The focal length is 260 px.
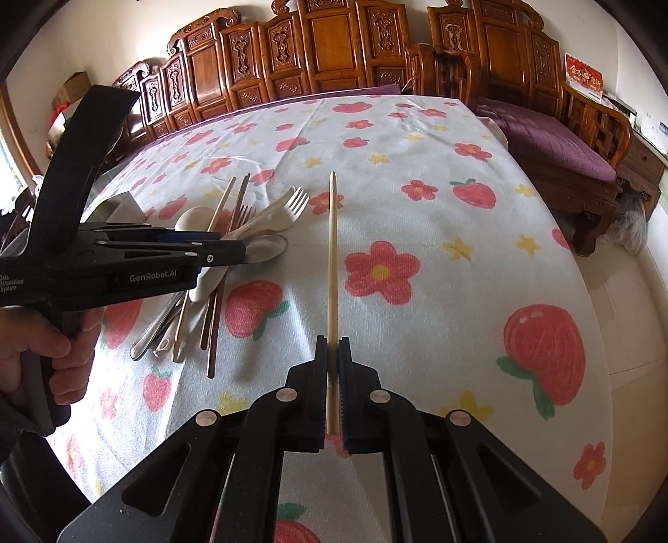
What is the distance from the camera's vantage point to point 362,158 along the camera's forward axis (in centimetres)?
28.4

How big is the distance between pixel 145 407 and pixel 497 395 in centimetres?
24.3

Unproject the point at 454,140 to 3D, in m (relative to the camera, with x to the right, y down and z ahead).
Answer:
(0.175, -0.203, 0.298)

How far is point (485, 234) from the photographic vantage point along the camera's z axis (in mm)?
189

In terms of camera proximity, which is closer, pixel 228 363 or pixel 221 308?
pixel 228 363

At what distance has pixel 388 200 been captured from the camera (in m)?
0.229

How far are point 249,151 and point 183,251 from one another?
11.96 inches

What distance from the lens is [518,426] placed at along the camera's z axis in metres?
0.103

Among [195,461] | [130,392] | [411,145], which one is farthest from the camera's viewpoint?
[411,145]

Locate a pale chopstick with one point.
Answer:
(333, 267)

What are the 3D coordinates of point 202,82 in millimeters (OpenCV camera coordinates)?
(-712, -1090, 954)

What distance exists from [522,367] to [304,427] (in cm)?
14.0

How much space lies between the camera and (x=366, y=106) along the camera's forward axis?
0.419 metres

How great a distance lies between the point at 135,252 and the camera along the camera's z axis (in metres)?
0.095

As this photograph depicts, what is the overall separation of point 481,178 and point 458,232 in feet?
0.345

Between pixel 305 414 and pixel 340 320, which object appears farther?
pixel 340 320

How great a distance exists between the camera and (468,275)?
169 mm

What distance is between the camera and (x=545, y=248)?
171 millimetres
